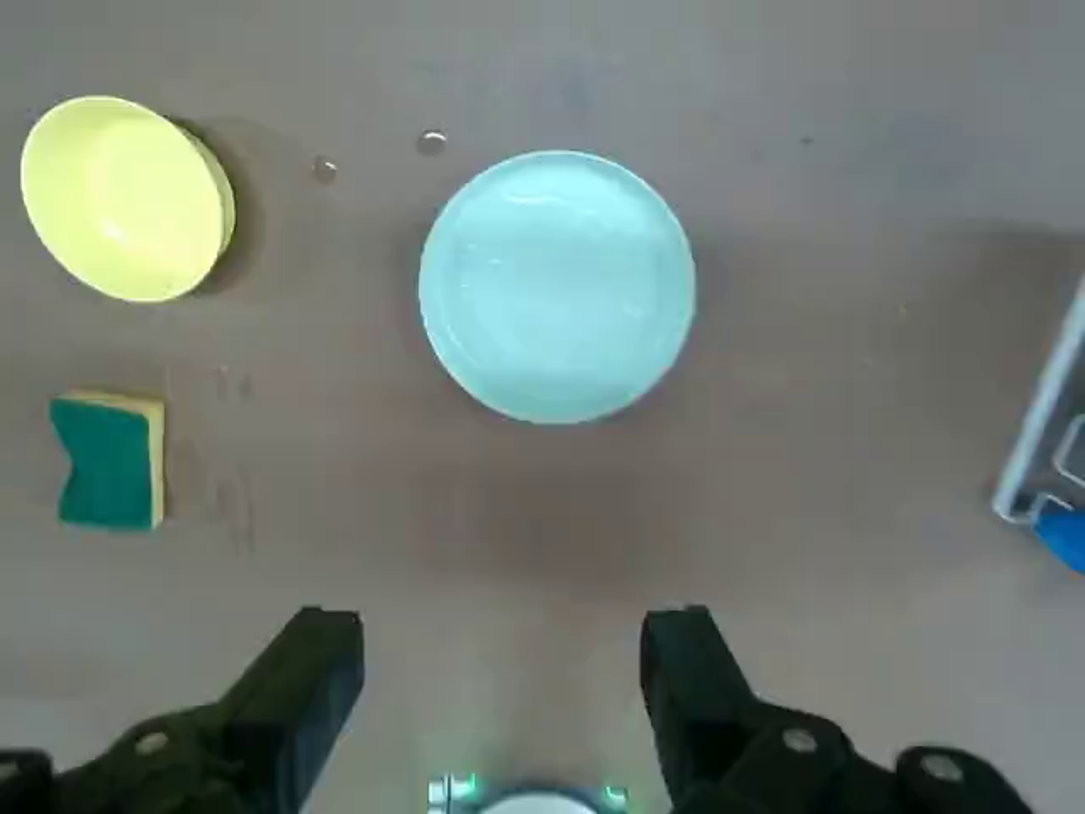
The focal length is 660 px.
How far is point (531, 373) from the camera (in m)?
0.475
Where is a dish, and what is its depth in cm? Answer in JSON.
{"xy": [124, 199], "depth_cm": 42.9}
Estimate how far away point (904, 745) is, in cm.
61.8
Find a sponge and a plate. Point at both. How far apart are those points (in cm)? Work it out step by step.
Sponge: pixel (111, 460), depth ≈ 49.4 cm
Plate: pixel (558, 285), depth ≈ 45.3 cm
Gap across the image ≈ 36.1 cm
Depth gap = 49.4 - 45.3 = 4.1 cm
Distance = √(gap across the image² + depth gap²) = √(36.1² + 4.1²) = 36.3 cm
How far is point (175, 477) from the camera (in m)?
0.516
